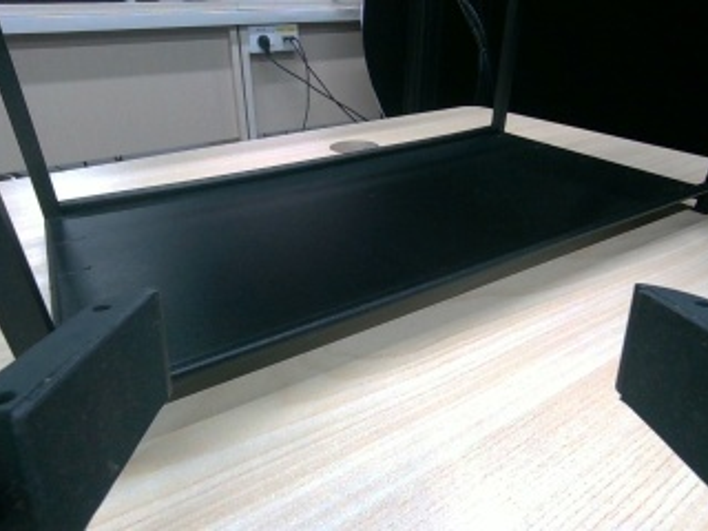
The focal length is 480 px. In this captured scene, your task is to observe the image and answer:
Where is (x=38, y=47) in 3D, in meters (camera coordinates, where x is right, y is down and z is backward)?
(-0.770, -0.533, -1.165)

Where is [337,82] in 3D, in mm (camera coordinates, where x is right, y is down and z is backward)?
(-53, -593, -1559)

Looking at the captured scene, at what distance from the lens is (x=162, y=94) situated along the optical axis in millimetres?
1318

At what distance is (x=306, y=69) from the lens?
58.65 inches

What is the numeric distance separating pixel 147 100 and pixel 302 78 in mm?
464

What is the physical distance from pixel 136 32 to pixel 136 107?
0.189 metres

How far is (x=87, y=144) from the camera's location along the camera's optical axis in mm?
1296

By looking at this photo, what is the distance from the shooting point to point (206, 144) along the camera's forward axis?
1.437 meters

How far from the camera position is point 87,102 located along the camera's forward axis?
1254 millimetres

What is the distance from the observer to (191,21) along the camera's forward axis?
1.246 metres

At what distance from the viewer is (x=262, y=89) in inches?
57.04

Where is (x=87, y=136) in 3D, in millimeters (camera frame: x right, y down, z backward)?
(-718, -349, -1288)

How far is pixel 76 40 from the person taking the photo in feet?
3.903

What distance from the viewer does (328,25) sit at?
1462 millimetres

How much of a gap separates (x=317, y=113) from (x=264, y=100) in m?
0.184
